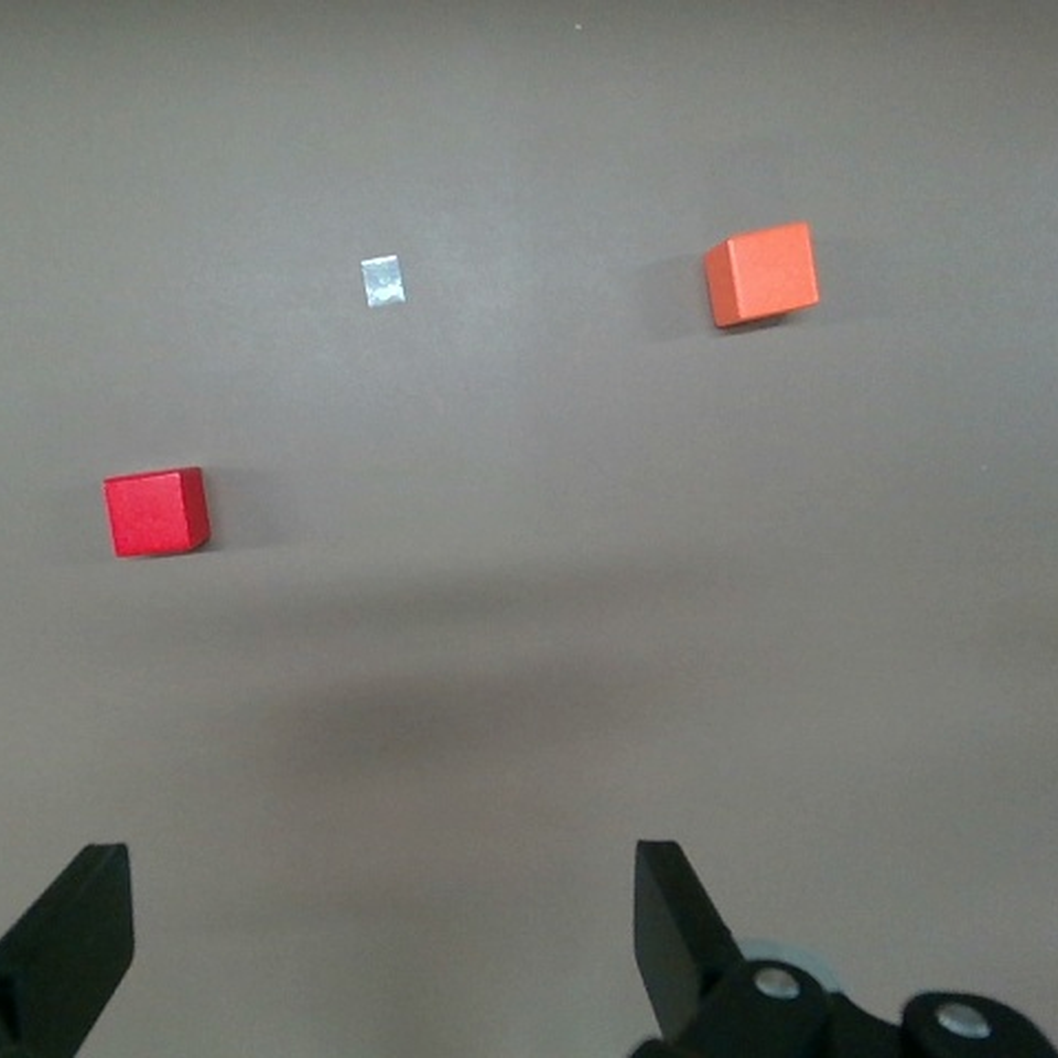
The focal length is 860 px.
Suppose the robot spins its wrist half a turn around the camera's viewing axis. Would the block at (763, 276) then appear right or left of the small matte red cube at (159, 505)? left
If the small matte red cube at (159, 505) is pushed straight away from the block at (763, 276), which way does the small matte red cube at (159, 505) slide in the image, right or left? left
